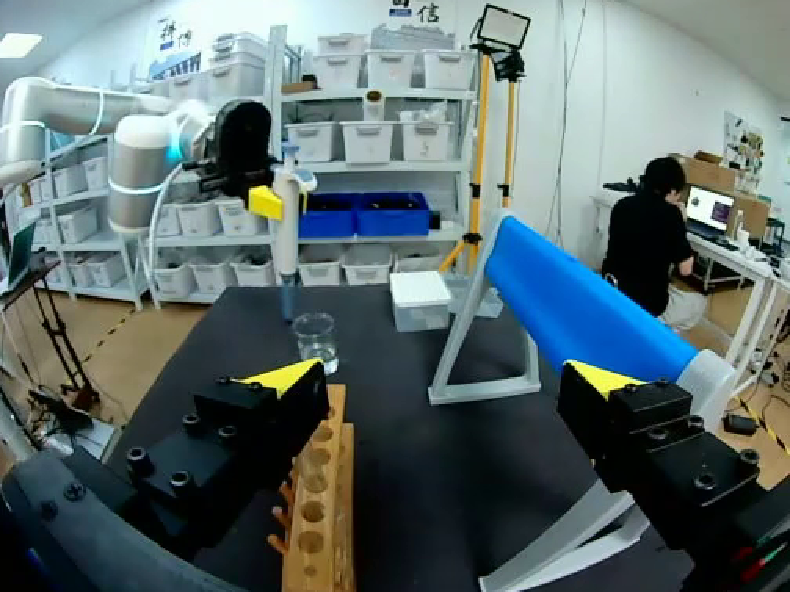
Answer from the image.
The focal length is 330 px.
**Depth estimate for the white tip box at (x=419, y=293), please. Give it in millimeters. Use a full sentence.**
The depth of the white tip box at (x=419, y=293) is 612 millimeters.

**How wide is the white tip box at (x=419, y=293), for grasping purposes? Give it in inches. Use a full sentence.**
The breadth of the white tip box at (x=419, y=293) is about 4.1 inches.

